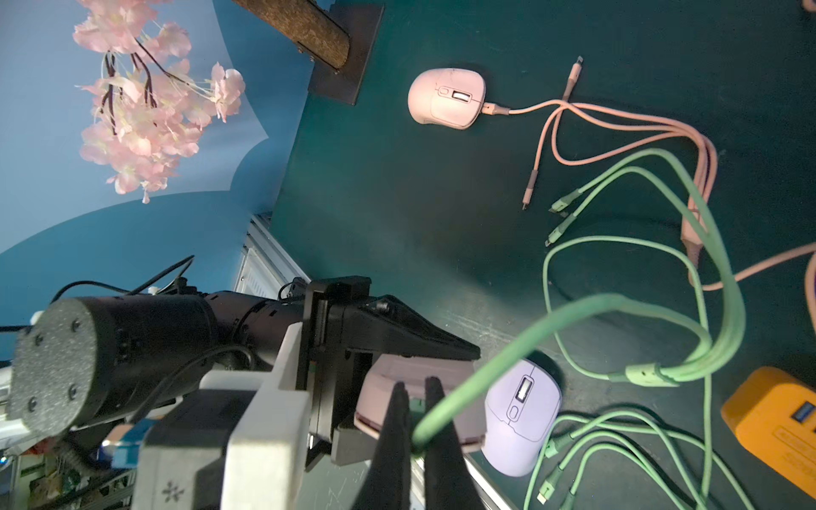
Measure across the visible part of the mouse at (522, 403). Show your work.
True span: about 9.7 cm
Edge pixels: (493, 467), (540, 367)
Apparent span = sqrt((540 - 493)^2 + (467 - 367)^2) = 110 px
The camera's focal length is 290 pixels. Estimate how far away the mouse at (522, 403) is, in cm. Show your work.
Depth = focal length * true span / apparent span = 290 * 9.7 / 110 = 25.6 cm
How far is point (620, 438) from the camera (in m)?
0.238
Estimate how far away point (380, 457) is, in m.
0.064
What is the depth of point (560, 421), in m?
0.266
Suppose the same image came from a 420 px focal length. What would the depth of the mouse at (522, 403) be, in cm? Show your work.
Depth = focal length * true span / apparent span = 420 * 9.7 / 110 = 37.0 cm
